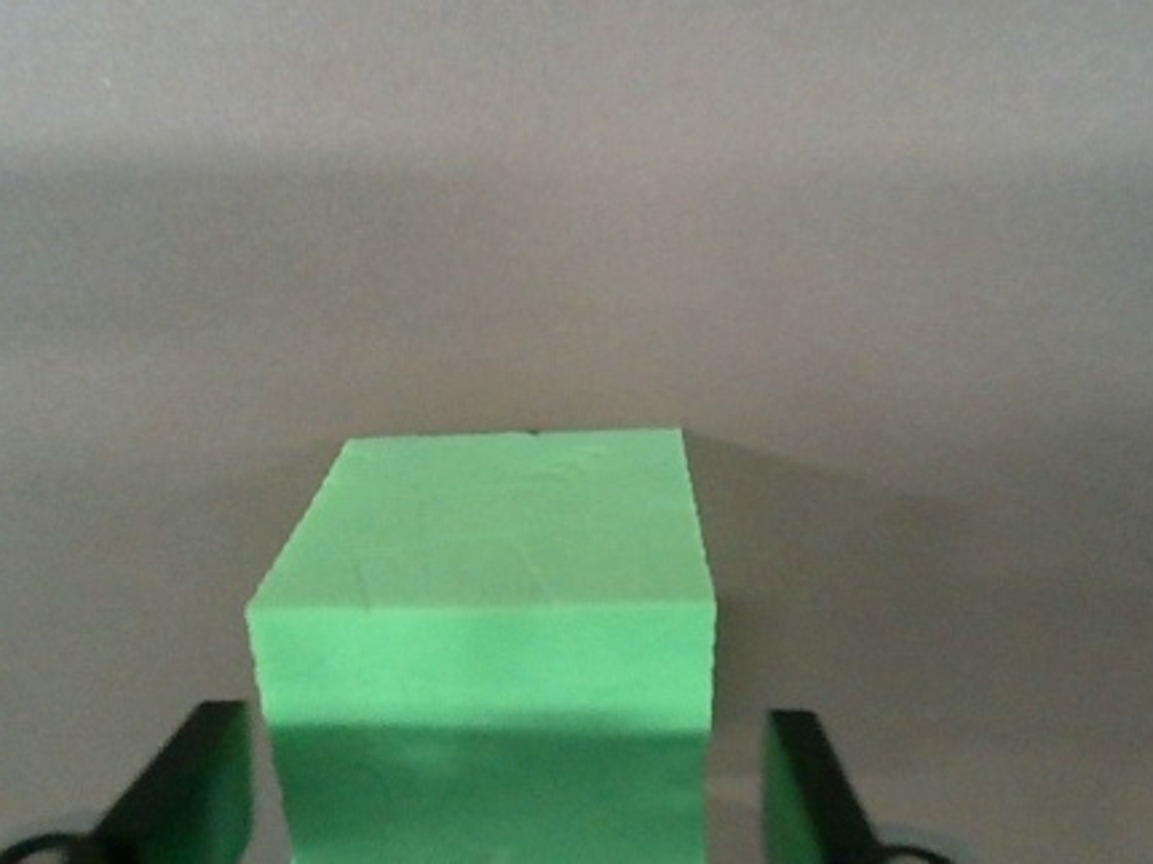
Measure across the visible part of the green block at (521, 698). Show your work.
Real size ≈ 5.5 cm
Endpoints: (262, 704), (709, 694)
Size in pixels = sqrt((709 - 262)^2 + (704 - 694)^2) = 447 px
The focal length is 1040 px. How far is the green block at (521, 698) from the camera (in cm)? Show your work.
Distance = focal length * real size / size in pixels = 1040 * 5.5 / 447 = 12.8 cm
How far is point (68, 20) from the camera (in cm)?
16.2
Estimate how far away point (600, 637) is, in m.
0.123
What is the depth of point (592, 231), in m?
0.171
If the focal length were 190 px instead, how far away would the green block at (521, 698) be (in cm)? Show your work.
Distance = focal length * real size / size in pixels = 190 * 5.5 / 447 = 2.3 cm
